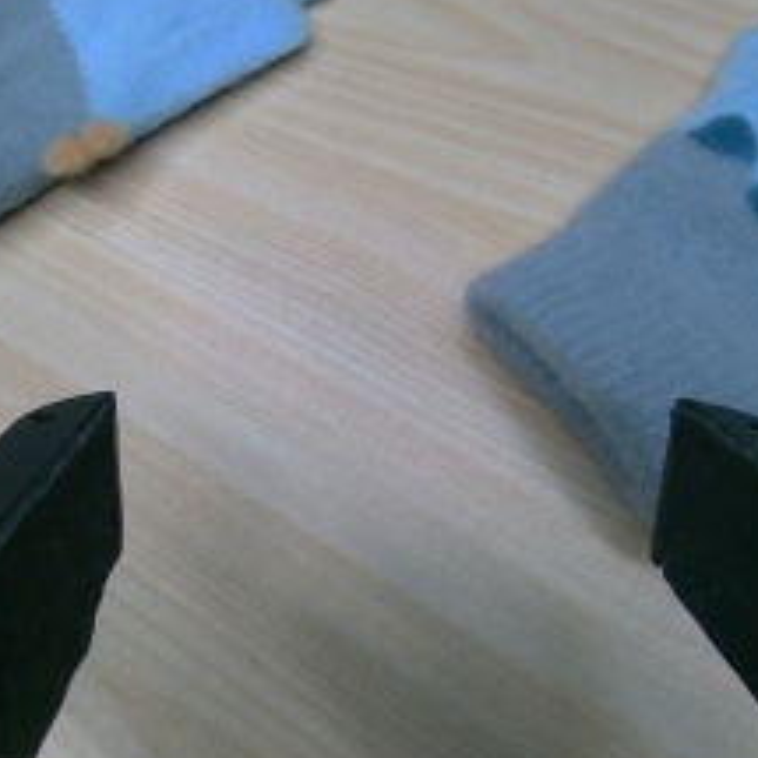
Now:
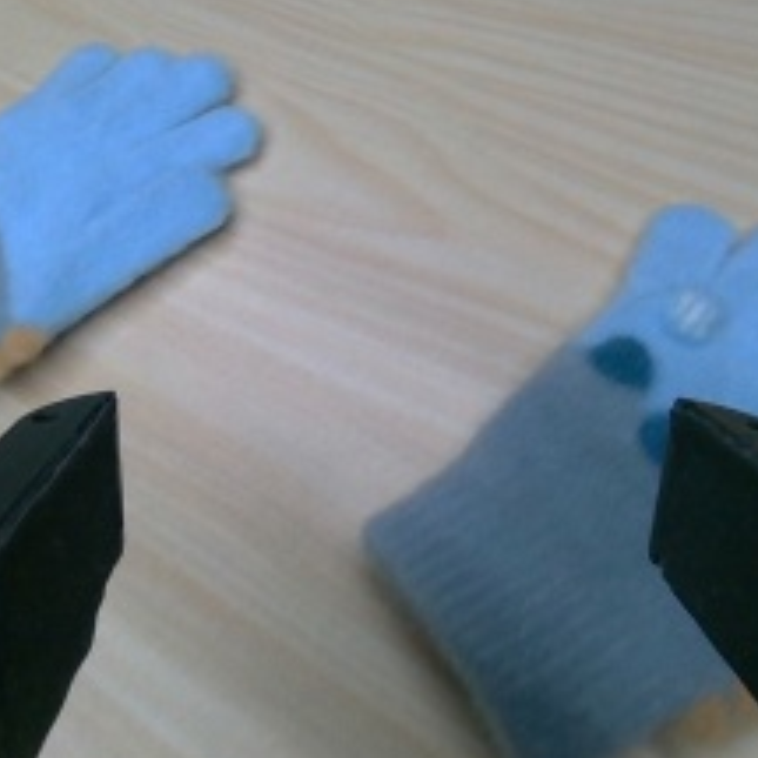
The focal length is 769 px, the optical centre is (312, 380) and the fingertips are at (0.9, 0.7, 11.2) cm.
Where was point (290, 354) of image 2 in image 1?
[375, 159]
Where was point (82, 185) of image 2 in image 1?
[158, 5]
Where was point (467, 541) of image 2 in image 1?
[582, 286]
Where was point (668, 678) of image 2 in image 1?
out of view
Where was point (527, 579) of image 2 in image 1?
[646, 317]
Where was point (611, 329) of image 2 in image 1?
[709, 115]
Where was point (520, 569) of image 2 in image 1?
[638, 308]
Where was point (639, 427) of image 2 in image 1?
[749, 193]
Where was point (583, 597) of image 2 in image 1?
[704, 334]
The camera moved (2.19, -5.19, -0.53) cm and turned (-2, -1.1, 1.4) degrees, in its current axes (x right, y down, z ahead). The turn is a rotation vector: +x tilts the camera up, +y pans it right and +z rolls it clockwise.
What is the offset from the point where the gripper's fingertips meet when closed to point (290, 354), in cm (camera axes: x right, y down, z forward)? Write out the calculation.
Match in image 1: (375, 159)
Lens distortion: small
With the camera's turn undone = (375, 159) rotated by (2, 1.1, -1.4) degrees = (385, 128)
Shift in y = 128 - 354 = -226 px
Pixels from centre = 128 - 380 = -252 px
Depth = (focal length * move down - pixels from centre * move ahead) / shift = (769 * (-5.19) - (-252) * (-0.53)) / (-226) = (-3991.11 - 133.56) / (-226) = -4124.67 / (-226) = 18.3 cm
Right of the camera = (x - centre x) * depth / focal length = (290 - 312) * 18.3 / 769 = -0.5 cm
Down from the camera = (y - centre y) * depth / focal length = (354 - 380) * 18.3 / 769 = -0.6 cm
From the fingertips = (right, down, depth) - fingertips = (-0.5, -0.6, 18.3) - (0.9, 0.7, 11.2) = (-1.4, -1.3, 7.1) cm
Would the fingertips close on that exact spot? no
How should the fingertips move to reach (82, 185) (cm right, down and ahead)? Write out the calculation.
Match in image 1: (158, 5)
Lens distortion: small
With the camera's turn undone = (158, 5) rotated by (2, 1.1, -1.4) degrees = (161, -24)
Shift in y = -24 - 185 = -209 px
Pixels from centre = -24 - 380 = -404 px
Depth = (focal length * move down - pixels from centre * move ahead) / shift = (769 * (-5.19) - (-404) * (-0.53)) / (-209) = (-3991.11 - 214.12) / (-209) = -4205.23 / (-209) = 20.1 cm
Right of the camera = (x - centre x) * depth / focal length = (82 - 312) * 20.1 / 769 = -6.0 cm
Down from the camera = (y - centre y) * depth / focal length = (185 - 380) * 20.1 / 769 = -5.1 cm
From the fingertips = (right, down, depth) - fingertips = (-6.0, -5.1, 20.1) - (0.9, 0.7, 11.2) = (-6.9, -5.8, 8.9) cm
Would the fingertips close on that exact spot? no
